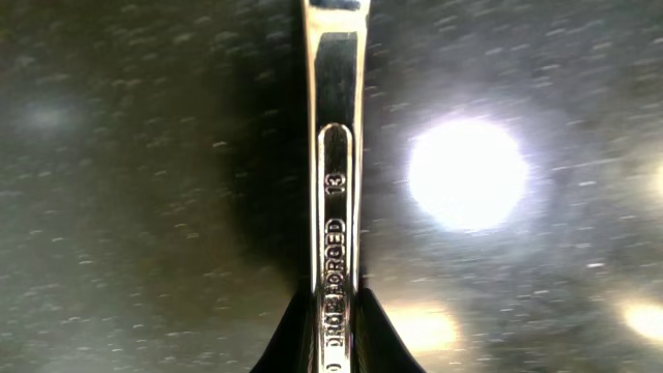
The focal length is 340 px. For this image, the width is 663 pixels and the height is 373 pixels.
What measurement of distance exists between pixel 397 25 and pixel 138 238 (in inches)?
3.27

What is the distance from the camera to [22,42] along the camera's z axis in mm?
72

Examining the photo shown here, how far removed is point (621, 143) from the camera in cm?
8.1

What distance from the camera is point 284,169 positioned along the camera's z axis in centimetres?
8.3

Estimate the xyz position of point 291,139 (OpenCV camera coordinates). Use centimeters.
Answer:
(-0.8, -1.1, 8.0)

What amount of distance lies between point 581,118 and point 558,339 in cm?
6.9

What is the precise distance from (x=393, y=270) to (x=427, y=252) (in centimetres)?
1.1

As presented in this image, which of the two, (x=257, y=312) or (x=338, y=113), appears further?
(x=257, y=312)

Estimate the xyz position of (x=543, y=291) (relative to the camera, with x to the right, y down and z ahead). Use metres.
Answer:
(0.064, 0.030, 0.097)

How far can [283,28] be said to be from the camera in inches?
2.81

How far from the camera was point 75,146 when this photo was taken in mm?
80

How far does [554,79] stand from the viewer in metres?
0.075

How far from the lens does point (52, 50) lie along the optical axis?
72mm

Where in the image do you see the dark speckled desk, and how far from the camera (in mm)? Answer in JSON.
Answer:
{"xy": [125, 208], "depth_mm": 86}

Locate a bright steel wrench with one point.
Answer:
(337,167)

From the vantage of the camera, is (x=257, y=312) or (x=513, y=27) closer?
(x=513, y=27)

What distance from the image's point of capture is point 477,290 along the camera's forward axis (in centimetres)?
9.7
